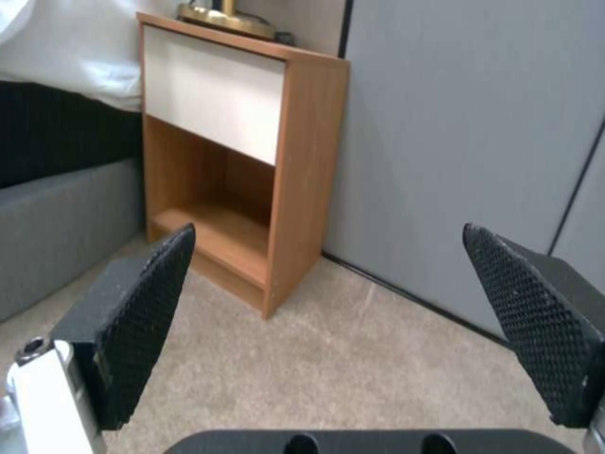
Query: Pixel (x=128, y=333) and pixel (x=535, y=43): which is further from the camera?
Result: pixel (x=535, y=43)
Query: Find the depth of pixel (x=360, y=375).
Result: 55.1 centimeters
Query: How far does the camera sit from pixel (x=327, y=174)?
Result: 70.1 centimeters
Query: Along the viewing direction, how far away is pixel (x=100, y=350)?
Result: 6.8 centimeters
